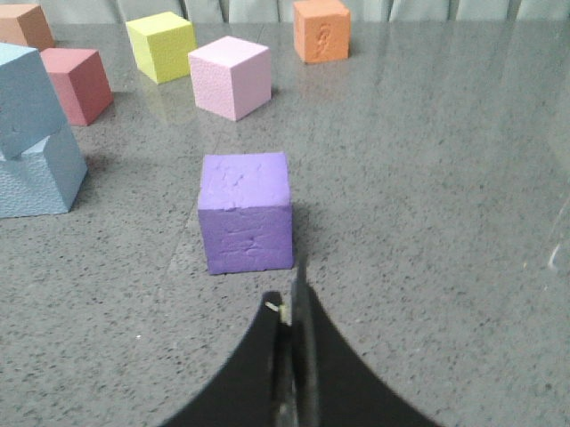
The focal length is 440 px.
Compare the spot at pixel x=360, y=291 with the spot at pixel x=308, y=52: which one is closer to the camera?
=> the spot at pixel x=360, y=291
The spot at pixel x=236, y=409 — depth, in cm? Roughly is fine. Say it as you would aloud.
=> seven centimetres
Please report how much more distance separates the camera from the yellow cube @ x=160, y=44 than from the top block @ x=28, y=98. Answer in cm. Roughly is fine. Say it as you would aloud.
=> twenty centimetres
